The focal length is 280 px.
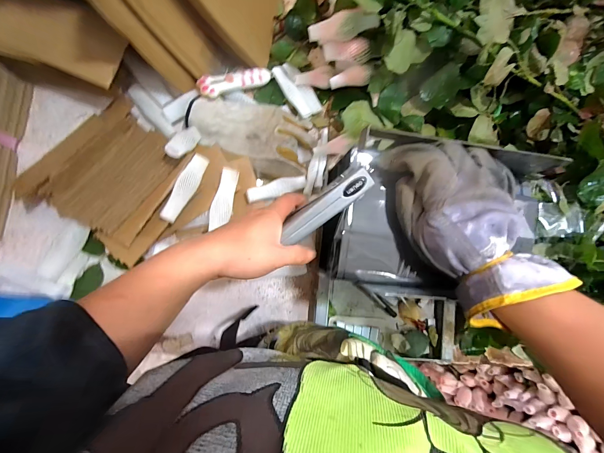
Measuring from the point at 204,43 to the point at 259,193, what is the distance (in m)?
0.222

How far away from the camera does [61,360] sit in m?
0.182

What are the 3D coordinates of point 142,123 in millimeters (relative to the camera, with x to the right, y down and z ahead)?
(-232, -150, 414)

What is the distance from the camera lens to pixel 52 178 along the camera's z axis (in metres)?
0.351

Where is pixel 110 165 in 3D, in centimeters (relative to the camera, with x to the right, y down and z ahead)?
(-24.2, -7.7, 36.1)

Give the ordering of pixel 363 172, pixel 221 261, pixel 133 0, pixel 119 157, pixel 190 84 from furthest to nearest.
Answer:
pixel 190 84, pixel 119 157, pixel 133 0, pixel 363 172, pixel 221 261

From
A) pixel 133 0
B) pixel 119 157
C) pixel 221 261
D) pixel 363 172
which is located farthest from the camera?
pixel 119 157

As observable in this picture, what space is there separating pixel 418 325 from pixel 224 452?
0.414 metres

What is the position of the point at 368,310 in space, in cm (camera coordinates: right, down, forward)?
(10.3, 13.2, 44.5)

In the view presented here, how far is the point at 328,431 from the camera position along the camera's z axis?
11.9 centimetres

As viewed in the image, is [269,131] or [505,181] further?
[269,131]

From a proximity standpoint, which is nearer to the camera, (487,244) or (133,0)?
(487,244)

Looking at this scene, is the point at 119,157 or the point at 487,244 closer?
the point at 487,244

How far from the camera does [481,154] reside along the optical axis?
0.268 m

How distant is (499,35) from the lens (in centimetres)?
32.9

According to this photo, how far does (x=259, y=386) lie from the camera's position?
0.142m

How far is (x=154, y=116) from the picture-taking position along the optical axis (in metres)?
0.413

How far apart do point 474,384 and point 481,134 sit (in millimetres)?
645

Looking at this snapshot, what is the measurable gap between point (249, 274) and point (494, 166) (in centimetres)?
24.9

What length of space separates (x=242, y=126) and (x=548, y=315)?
398mm

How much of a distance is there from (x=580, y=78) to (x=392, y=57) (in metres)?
0.295

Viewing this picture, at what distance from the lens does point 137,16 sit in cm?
30.7

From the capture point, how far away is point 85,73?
0.346 m
